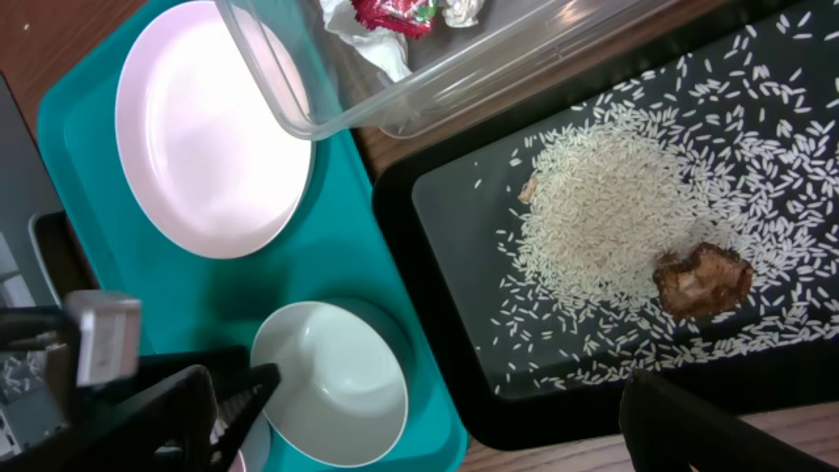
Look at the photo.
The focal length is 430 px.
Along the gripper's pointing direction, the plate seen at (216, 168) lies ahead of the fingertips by 25.5 centimeters.
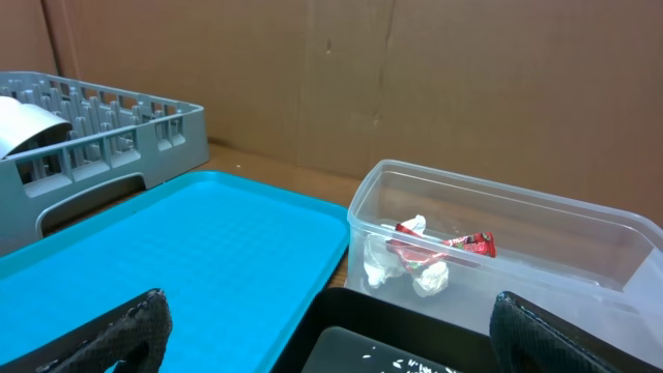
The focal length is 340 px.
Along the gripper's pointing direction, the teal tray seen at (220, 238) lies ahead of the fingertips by 29.1 centimeters.
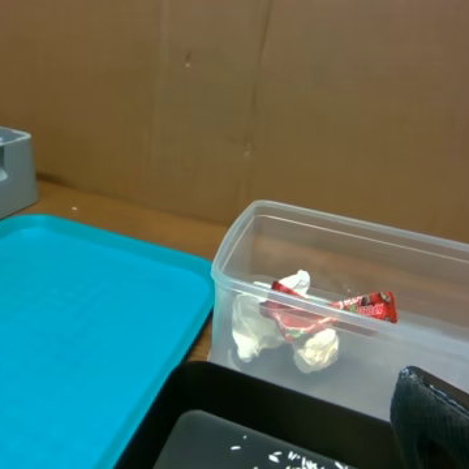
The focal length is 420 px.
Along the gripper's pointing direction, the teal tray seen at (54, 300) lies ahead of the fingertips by 29.2 centimeters.
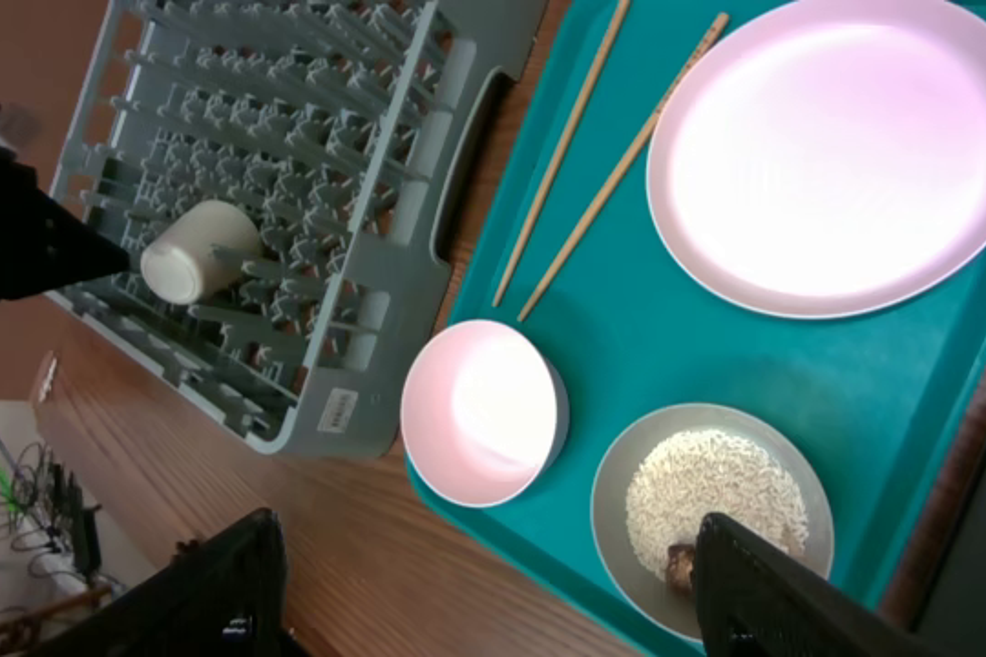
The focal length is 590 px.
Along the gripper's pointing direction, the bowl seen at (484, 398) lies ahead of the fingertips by 29.5 centimeters.
